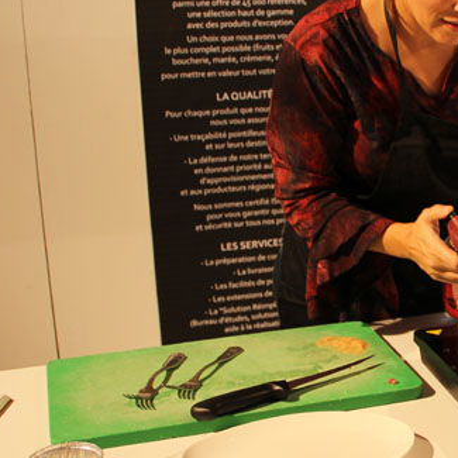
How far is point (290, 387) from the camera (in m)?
1.150
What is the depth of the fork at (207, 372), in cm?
124.1
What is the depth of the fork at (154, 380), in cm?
122.4
